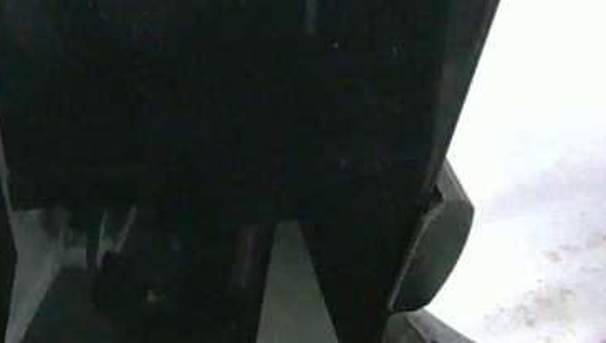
Input: For this image, determine the depth of the spot at pixel (19, 325).
Output: approx. 4.1 inches
Input: how far away is the spot at pixel (441, 33) from the camera in this shot
Output: approx. 3.4 inches
Input: What's the depth of the spot at pixel (524, 227) in this frame?
Output: approx. 15.4 inches
Input: does the spot at pixel (0, 179) exceed 7.8 inches in distance from the camera
Write 1 for yes and 0 for no.
Output: 0
Input: Find the distance between the spot at pixel (524, 227) and the spot at pixel (335, 164).
Output: approx. 12.5 inches
Input: Assess if the spot at pixel (126, 10) is at a larger distance from the camera than the spot at pixel (507, 176). Write 1 for yes and 0 for no.
Output: 0
Input: Depth to the spot at pixel (335, 164), please.
Output: approx. 3.8 inches
